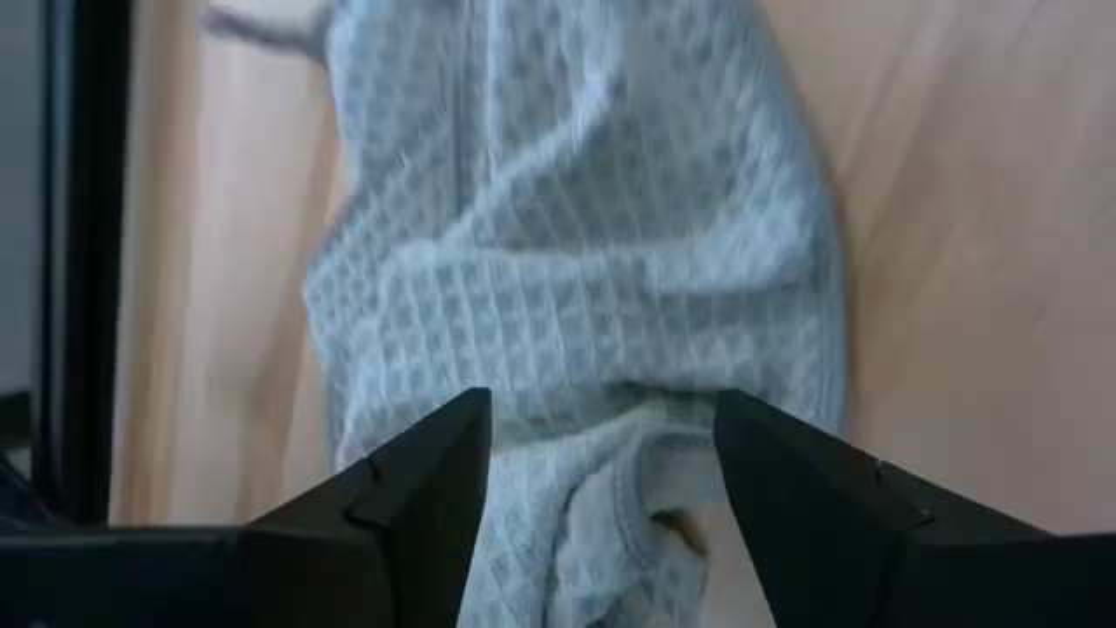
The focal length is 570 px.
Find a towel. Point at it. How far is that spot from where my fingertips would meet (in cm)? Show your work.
Where the fingertips would meet: at (614, 419), depth ≈ 11.0 cm
Towel: at (579, 260), depth ≈ 14.1 cm
Forward = object depth - fingertip depth = 14.1 - 11.0 = 3.1 cm
Right of the fingertips ≈ -0.6 cm
Down from the fingertips ≈ -3.4 cm
Total distance = sqrt(forward^2 + right^2 + down^2) = sqrt(3.1^2 + (-0.6)^2 + (-3.4)^2) = 4.6 cm
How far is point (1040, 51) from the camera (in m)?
0.11
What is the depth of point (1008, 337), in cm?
12.5
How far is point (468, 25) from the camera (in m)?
0.15
